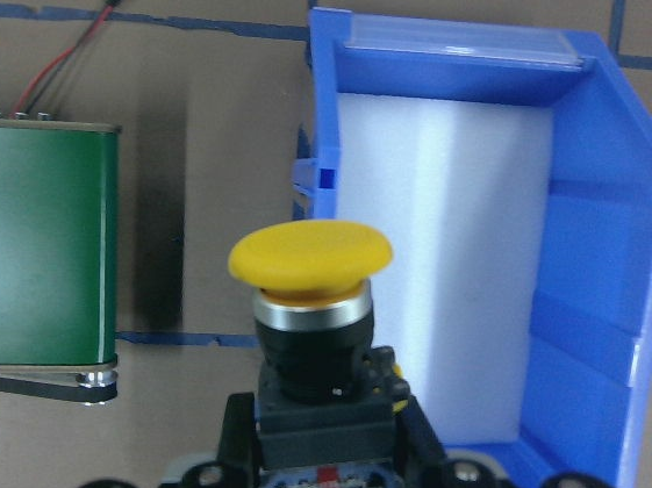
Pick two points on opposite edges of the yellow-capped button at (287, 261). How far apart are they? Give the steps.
Actual span ≈ 4.2 cm
Endpoints: (229, 267), (392, 252)
Span in pixels = √((392 − 229)² + (267 − 252)²) = 164 px
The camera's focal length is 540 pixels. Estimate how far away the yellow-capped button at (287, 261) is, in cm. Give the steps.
Depth = focal length × actual span ÷ span in pixels = 540 × 4.2 ÷ 164 = 13.8 cm
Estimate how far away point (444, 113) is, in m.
0.389
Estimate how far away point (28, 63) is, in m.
0.391
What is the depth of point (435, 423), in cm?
41.8
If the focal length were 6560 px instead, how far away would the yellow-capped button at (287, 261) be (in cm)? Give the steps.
Depth = focal length × actual span ÷ span in pixels = 6560 × 4.2 ÷ 164 = 168.0 cm
